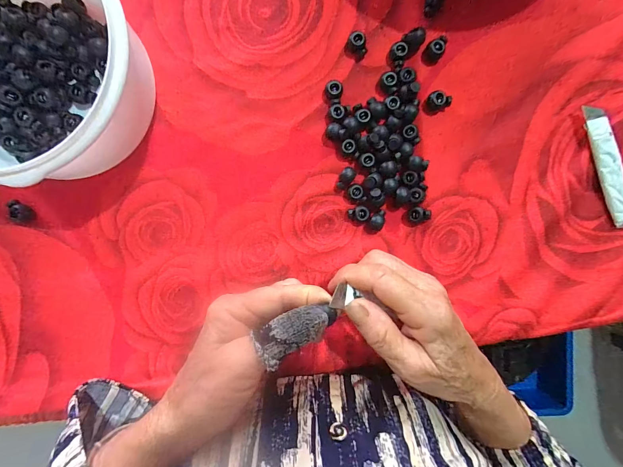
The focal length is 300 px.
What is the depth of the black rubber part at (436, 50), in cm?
25.0
